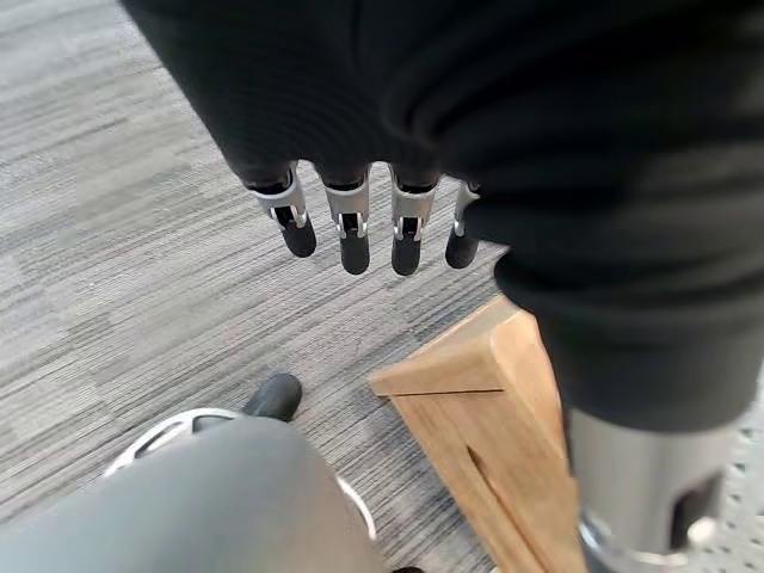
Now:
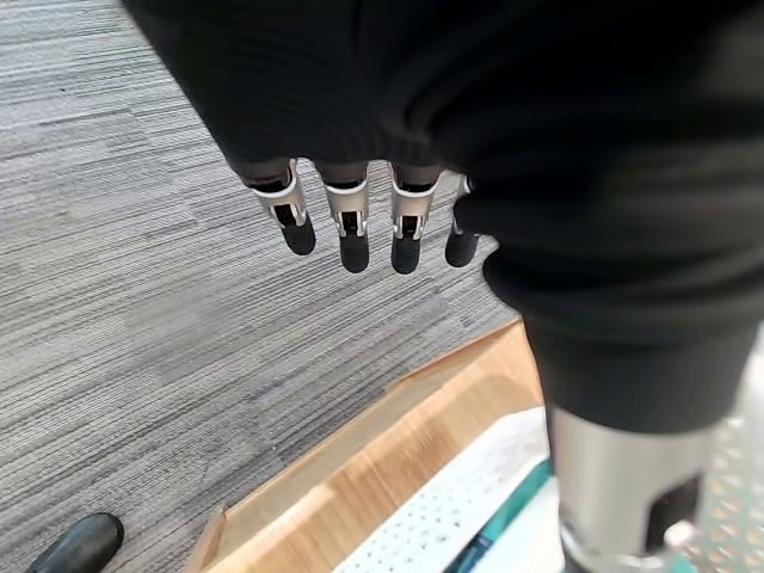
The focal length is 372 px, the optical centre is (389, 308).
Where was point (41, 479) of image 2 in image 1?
[235, 343]
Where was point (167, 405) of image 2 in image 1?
[323, 289]
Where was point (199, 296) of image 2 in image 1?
hidden
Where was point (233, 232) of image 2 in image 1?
hidden
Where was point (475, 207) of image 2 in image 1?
on the gripper
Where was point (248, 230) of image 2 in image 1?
hidden
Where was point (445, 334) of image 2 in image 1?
hidden
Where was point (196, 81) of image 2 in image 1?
on the gripper
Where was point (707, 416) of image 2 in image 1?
on the gripper
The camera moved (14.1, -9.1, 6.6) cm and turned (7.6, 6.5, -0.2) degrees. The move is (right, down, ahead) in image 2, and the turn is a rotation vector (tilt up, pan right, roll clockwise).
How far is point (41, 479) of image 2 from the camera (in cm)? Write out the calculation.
In image 1: (235, 343)
Lens distortion: small
Without the rotation = (235, 343) rotated by (-7.6, -6.5, 0.2) degrees = (178, 397)
Disparity in x = 178 - 41 = 137 px
Pixels from centre = 178 - 389 = -211 px
Depth = (focal length * move right - pixels from centre * move ahead) / disparity = (372 * 14.1 - (-211) * 6.6) / 137 = (5245.2 - (-1392.6)) / 137 = 6637.8 / 137 = 48.5 cm
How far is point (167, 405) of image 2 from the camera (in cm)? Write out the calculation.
In image 1: (323, 289)
Lens distortion: small
Without the rotation = (323, 289) rotated by (-7.6, -6.5, 0.2) degrees = (278, 338)
Disparity in x = 278 - 167 = 111 px
Pixels from centre = 278 - 389 = -111 px
Depth = (focal length * move right - pixels from centre * move ahead) / disparity = (372 * 14.1 - (-111) * 6.6) / 111 = (5245.2 - (-732.6)) / 111 = 5977.8 / 111 = 53.9 cm
